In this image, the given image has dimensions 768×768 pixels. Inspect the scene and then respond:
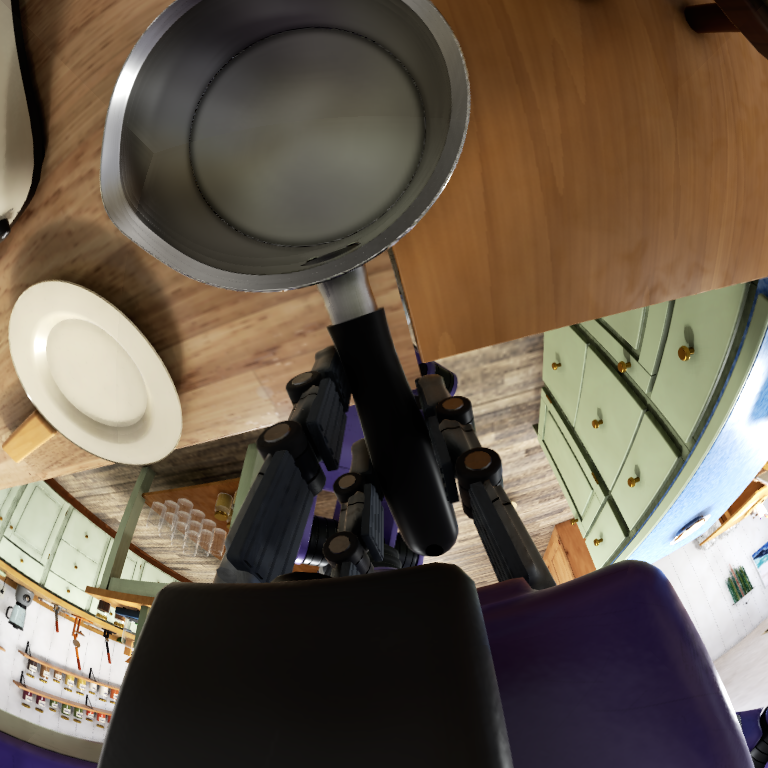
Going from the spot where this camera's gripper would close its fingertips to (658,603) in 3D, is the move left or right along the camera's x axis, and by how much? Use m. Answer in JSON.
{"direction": "right", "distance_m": 0.029}

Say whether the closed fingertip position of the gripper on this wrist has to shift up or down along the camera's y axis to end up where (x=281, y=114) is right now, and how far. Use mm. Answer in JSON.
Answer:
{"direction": "up", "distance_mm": 155}

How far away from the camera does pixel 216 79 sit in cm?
11.3

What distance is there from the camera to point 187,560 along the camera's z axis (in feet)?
8.401

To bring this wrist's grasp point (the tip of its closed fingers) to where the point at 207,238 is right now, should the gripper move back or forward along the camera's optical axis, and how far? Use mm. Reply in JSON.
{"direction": "back", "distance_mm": 19}

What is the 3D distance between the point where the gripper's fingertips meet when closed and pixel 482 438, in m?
1.655

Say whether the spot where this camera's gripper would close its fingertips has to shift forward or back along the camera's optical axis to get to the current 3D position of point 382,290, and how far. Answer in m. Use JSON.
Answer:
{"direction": "forward", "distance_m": 0.060}

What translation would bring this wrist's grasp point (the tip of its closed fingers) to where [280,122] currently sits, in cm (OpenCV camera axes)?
(-5.7, -15.1, -2.1)

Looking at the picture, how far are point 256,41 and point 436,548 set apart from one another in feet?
0.958

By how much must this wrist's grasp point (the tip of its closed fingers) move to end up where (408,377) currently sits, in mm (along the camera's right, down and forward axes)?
(14, -23, 106)

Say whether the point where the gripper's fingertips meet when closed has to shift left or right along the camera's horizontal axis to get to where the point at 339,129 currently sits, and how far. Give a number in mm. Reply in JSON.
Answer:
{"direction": "left", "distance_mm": 27}

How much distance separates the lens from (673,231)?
0.187m

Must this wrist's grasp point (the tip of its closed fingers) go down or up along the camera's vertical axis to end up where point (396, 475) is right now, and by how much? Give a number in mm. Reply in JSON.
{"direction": "down", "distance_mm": 23}

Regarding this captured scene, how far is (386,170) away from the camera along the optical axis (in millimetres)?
150

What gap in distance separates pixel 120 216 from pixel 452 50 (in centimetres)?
13.8

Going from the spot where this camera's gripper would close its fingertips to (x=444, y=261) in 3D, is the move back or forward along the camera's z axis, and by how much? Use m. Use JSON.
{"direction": "forward", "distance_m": 0.050}

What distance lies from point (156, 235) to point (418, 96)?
13.9 cm

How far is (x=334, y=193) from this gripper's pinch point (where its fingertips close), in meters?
0.120

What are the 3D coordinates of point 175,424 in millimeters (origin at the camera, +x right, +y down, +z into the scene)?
(-172, 33, 245)

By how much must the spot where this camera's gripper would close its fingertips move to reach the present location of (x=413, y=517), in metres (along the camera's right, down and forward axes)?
(0.010, 0.046, 0.003)
